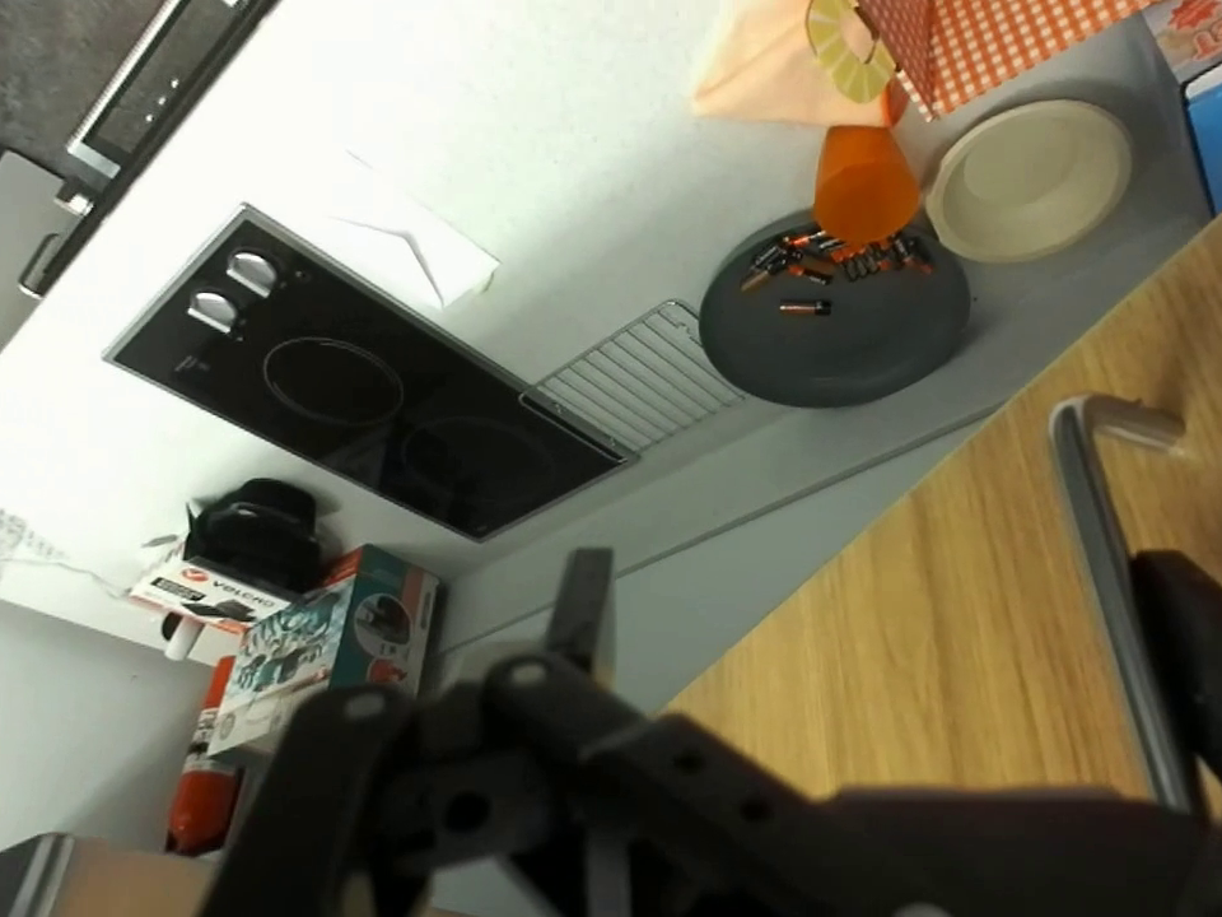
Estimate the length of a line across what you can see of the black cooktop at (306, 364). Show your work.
True size ≈ 48.9 cm
Edge pixels: (177, 281), (532, 511)
Size in the image = √((532 - 177)² + (511 - 281)²) = 423 px
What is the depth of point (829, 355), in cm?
94.2
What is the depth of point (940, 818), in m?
0.093
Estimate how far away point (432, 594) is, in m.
1.356
